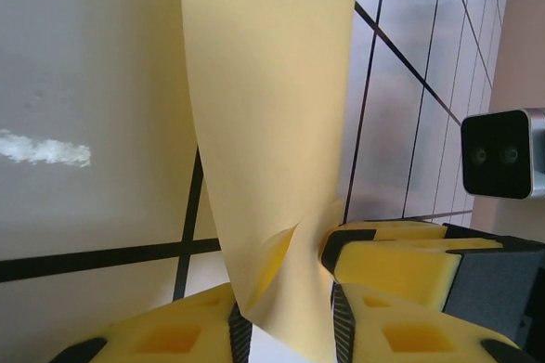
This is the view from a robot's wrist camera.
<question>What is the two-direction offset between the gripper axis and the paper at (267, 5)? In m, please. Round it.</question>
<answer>left by 0.01 m; up by 0.07 m</answer>
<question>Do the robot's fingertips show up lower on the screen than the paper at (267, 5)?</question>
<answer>yes</answer>
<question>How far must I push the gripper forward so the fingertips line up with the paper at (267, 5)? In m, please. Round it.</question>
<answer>0.05 m</answer>
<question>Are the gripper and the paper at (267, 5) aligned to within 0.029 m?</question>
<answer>no</answer>
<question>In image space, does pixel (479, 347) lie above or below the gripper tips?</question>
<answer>below</answer>
